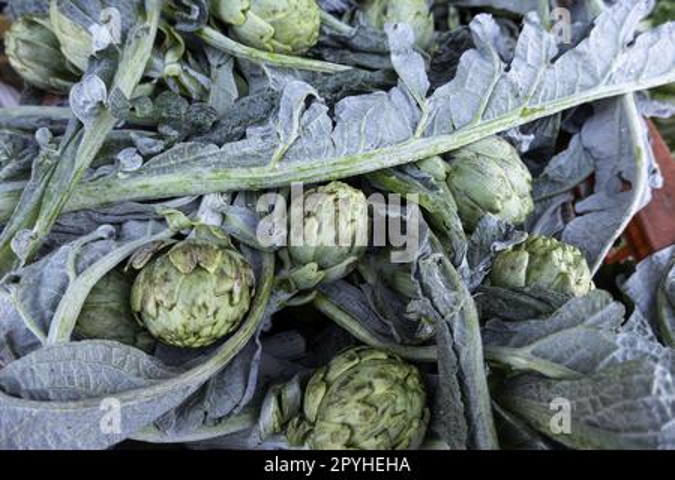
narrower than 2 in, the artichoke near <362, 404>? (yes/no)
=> No
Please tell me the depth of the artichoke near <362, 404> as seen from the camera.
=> 31.6 in
